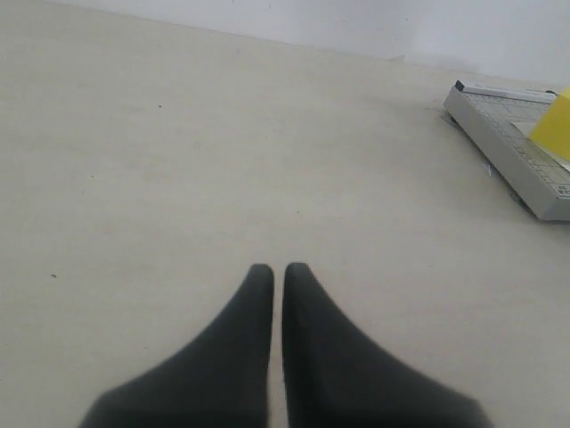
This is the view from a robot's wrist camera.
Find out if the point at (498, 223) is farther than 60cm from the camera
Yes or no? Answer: no
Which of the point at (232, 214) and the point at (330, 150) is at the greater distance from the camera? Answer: the point at (330, 150)
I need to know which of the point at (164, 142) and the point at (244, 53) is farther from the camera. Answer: the point at (244, 53)
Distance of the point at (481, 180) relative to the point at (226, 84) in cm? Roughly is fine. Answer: roughly 31cm
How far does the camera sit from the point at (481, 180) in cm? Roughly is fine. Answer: roughly 49cm
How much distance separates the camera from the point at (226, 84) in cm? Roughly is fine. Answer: roughly 52cm
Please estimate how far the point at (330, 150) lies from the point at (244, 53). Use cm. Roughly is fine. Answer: roughly 23cm
